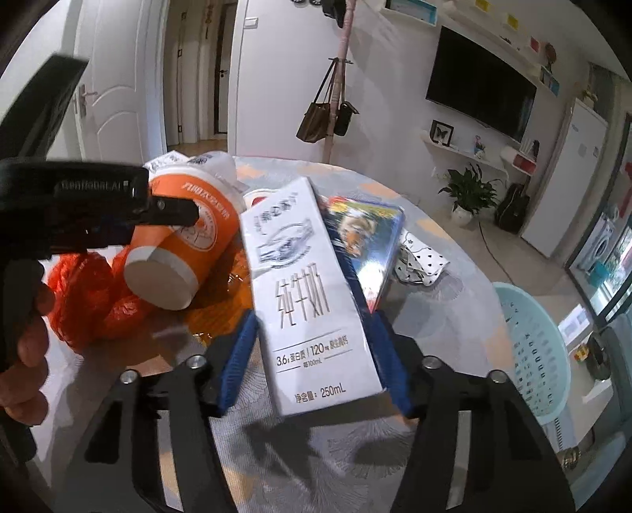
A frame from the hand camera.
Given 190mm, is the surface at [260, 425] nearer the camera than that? yes
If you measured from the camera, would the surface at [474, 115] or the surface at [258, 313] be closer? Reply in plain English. That would be the surface at [258, 313].
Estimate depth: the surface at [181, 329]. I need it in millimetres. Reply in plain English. 145mm.
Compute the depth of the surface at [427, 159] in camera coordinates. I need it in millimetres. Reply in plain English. Somewhere near 1665mm.
